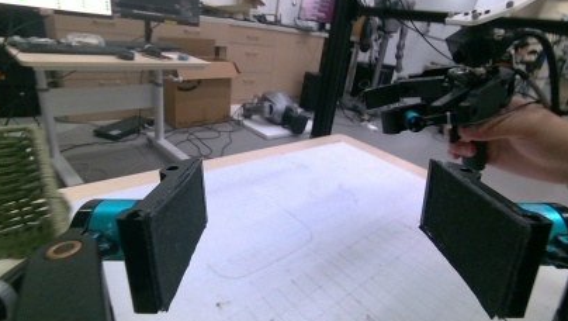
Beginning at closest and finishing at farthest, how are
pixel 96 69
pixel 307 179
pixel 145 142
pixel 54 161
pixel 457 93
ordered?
pixel 457 93, pixel 307 179, pixel 96 69, pixel 54 161, pixel 145 142

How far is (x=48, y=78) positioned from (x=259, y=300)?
186.4 centimetres

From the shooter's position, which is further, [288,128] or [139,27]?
[288,128]

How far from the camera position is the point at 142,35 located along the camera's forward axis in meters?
2.207

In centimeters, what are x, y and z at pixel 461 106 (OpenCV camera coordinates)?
(14.9, -4.5, 25.4)

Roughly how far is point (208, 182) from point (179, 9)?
5.226 feet

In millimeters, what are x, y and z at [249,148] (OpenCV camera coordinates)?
(-255, -89, 2263)

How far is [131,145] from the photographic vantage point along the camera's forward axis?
2032 mm

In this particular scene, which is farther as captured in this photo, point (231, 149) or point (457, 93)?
point (231, 149)

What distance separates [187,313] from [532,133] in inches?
13.99

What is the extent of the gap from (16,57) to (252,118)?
5.886 feet

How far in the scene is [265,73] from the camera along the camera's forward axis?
3143 millimetres

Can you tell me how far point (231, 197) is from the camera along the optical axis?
1.501 ft

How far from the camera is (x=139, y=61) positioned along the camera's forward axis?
1.383m

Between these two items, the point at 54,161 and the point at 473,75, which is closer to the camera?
the point at 473,75

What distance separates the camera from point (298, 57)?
3.364 metres

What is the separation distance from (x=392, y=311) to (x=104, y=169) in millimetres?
1806

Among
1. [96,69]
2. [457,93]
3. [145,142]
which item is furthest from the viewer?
[145,142]

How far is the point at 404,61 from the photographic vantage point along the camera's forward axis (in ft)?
13.214

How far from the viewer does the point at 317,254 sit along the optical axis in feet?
1.215

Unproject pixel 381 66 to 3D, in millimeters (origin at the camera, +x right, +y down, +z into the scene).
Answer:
(1248, -1195, 3882)

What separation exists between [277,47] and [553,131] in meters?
3.090

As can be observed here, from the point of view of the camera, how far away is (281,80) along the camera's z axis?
3.331 meters
